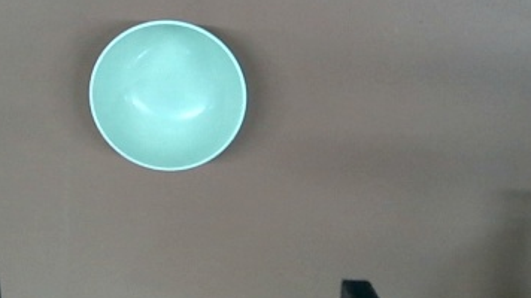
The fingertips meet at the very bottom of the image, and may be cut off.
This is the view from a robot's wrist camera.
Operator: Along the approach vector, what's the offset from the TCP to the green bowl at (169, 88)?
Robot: Around 381 mm to go.
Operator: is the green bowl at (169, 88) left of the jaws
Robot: Yes.
